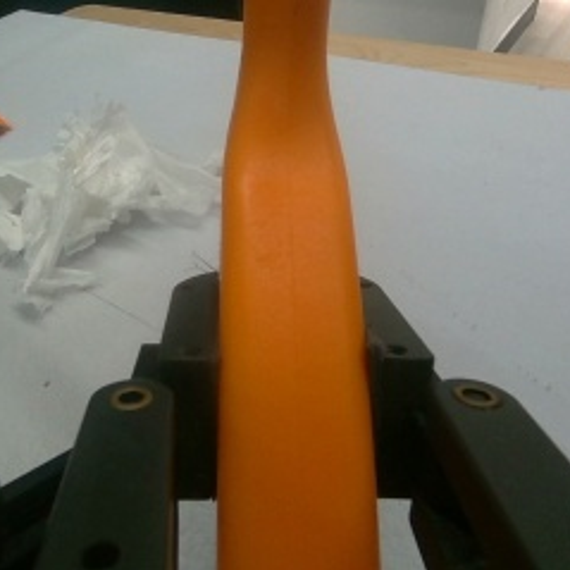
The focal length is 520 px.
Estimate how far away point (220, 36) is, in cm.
54.3
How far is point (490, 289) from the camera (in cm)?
22.5
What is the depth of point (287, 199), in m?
0.085
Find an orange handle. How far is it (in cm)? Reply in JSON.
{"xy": [294, 490], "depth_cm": 6.8}
